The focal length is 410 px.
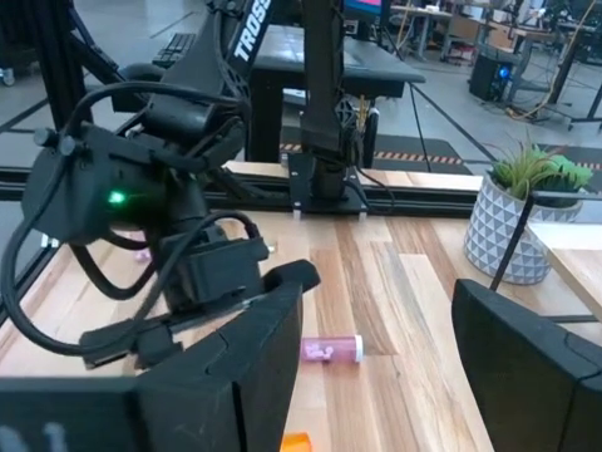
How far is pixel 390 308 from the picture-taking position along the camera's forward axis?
497mm

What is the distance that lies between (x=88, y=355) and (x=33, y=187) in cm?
11.9

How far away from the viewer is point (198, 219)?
0.327m

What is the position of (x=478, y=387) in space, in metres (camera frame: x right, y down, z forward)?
(0.041, 0.037, 0.089)

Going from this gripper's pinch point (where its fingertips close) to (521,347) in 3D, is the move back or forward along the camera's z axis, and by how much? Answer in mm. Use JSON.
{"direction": "back", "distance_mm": 37}

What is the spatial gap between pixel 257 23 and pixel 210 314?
0.247 meters

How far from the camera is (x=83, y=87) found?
0.577 metres

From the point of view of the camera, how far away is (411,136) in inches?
135.17

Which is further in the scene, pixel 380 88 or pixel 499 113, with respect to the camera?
pixel 499 113

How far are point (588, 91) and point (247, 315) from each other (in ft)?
19.123

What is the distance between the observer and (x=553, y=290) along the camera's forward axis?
54.3 cm

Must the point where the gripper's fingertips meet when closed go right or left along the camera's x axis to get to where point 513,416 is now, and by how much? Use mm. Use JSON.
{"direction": "right", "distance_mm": 19}

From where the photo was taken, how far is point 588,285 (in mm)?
322

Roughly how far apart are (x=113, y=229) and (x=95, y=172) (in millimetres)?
43

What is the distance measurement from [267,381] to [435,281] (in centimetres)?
50.7

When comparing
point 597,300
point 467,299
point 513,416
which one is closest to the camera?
point 513,416

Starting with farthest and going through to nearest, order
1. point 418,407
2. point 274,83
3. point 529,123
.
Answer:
1. point 529,123
2. point 274,83
3. point 418,407

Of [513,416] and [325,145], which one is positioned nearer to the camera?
[513,416]

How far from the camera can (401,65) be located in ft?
3.645

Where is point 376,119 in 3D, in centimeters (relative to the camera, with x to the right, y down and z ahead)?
(28.0, -38.7, 147.0)

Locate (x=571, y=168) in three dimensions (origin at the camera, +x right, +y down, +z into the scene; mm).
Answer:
(363, -77, 510)

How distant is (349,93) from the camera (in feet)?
3.454

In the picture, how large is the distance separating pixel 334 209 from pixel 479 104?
4.528 metres

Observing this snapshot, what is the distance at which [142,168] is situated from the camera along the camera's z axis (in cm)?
30.0

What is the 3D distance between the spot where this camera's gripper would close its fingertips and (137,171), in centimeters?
23.7

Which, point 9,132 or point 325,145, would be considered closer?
point 325,145

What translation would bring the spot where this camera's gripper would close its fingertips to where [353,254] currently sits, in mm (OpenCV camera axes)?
(55, 22, 482)
